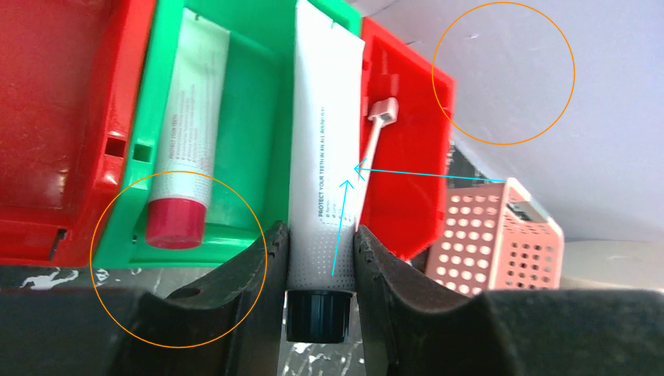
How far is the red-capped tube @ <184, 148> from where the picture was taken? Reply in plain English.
From the viewpoint of this photo, the red-capped tube @ <184, 148> is 0.170 m away.
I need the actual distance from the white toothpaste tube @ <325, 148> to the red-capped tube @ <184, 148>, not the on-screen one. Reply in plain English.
Going straight from the white toothpaste tube @ <325, 148> to the red-capped tube @ <184, 148> covers 0.073 m.
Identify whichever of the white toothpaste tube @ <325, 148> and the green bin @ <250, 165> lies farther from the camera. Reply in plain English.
From the camera's viewpoint, the farther of the white toothpaste tube @ <325, 148> and the green bin @ <250, 165> is the green bin.
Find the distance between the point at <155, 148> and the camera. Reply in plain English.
Looking through the camera, the point at <155, 148> is about 0.146 m away.
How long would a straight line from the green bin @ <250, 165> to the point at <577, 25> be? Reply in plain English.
The straight-line distance between the green bin @ <250, 165> and the point at <577, 25> is 0.287 m.
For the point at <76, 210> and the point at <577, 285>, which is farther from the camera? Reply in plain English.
Measured from the camera, the farther of the point at <76, 210> and the point at <577, 285> is the point at <577, 285>.
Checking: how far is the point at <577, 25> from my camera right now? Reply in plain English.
The range from the camera to the point at <577, 25> is 0.273 m.
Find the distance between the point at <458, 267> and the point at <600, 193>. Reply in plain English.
The 3D distance between the point at <458, 267> and the point at <600, 193> comes to 0.302 m.
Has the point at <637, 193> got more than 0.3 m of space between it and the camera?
Yes.
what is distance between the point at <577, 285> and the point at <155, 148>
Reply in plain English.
The 3D distance between the point at <577, 285> and the point at <155, 148> comes to 0.583 m.
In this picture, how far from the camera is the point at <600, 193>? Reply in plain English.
The range from the camera to the point at <600, 193> is 0.495 m.
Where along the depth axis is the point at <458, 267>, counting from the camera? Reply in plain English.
From the lens, the point at <458, 267> is about 0.370 m away.
